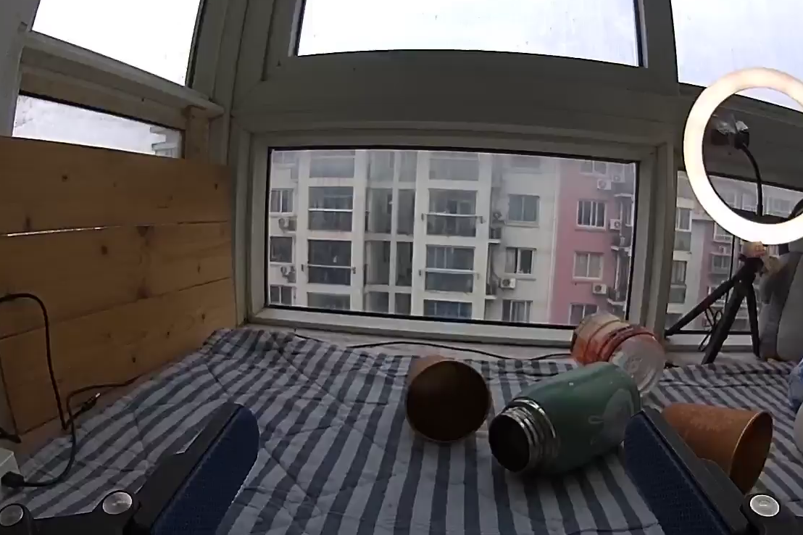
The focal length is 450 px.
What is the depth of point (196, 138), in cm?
59.8
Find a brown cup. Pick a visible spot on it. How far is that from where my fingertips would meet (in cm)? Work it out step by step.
Where the fingertips would meet: at (440, 392), depth ~ 13.1 cm
Brown cup: at (446, 399), depth ~ 37.5 cm
Forward = object depth - fingertip depth = 37.5 - 13.1 = 24.4 cm
Right of the fingertips ~ 0.4 cm
Down from the fingertips ~ 7.2 cm
Total distance = sqrt(forward**2 + right**2 + down**2) = sqrt(24.4**2 + 0.4**2 + 7.2**2) = 25.4 cm
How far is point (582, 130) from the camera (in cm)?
63.7
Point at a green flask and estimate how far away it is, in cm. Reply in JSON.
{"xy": [562, 417], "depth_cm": 30.1}
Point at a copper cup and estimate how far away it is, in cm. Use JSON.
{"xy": [727, 430], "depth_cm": 25.5}
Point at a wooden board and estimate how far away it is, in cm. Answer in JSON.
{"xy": [107, 260], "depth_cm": 40.8}
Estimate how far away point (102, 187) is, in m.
0.394
